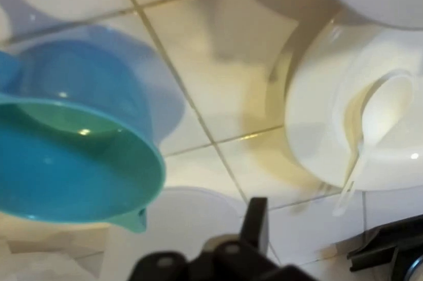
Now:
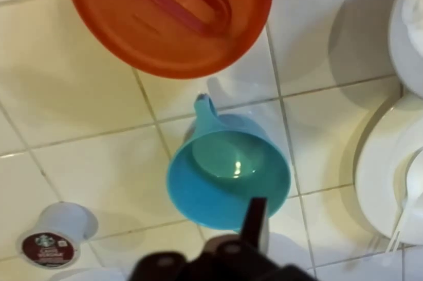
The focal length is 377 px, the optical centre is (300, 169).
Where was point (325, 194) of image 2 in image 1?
[250, 139]
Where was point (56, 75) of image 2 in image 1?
out of view
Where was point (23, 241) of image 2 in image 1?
out of view
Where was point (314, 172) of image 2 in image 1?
[227, 113]
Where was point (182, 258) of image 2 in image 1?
on the gripper
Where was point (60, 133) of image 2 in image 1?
out of view
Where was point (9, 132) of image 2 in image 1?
out of view
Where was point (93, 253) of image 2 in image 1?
out of view
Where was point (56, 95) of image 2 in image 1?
out of view
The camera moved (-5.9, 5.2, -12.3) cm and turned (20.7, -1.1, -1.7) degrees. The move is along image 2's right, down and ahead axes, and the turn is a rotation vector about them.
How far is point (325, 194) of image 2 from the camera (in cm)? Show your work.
In image 1: (250, 139)
Lens distortion: small
Without the rotation = (250, 139) rotated by (-20.7, 1.1, 1.7) degrees = (255, 277)
Shift in y = 277 - 194 = 83 px
Pixels from centre = 277 - 169 = 108 px
Depth = (focal length · move down - pixels from centre · move ahead) / shift = (377 · 5.2 - 108 · (-12.3)) / 83 = (1960.4 - (-1328.4)) / 83 = 3288.8 / 83 = 39.6 cm
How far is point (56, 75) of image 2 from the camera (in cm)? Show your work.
In image 1: out of view, so can't triangulate
Depth by eye ≈ 29.6 cm
